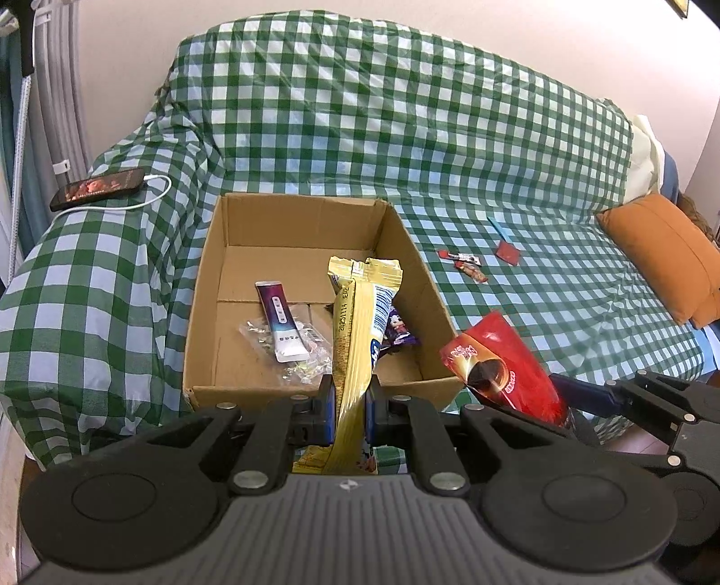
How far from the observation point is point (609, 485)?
0.148 feet

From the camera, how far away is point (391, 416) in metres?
0.101

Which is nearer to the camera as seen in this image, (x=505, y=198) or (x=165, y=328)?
(x=165, y=328)

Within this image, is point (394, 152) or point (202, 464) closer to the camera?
point (202, 464)

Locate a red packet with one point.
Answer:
(509,252)

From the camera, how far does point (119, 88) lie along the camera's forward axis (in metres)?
0.662

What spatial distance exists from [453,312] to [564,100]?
80.6cm

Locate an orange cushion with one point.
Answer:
(666, 257)

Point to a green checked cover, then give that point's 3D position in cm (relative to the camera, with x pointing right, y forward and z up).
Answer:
(450, 135), at (25.6, 76.0, 42.4)

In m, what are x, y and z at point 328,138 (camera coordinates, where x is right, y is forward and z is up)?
(-0.052, 0.721, 0.380)

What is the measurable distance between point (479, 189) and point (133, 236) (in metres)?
0.847

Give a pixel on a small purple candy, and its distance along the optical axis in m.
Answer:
(398, 331), 0.441 m

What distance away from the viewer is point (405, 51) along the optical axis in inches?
24.64

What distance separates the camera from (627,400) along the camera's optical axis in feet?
0.448

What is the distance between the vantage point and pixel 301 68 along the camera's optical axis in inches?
24.37

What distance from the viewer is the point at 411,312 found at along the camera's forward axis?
467 mm

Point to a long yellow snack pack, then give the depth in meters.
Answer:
(356,342), 0.144 meters

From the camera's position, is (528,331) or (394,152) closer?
(528,331)

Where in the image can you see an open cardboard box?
(205, 288)

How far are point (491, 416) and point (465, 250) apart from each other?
672 mm

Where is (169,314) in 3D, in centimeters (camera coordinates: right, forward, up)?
(-27.1, 44.7, -2.0)

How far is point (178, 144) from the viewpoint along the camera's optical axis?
1.861 ft

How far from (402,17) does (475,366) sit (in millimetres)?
936
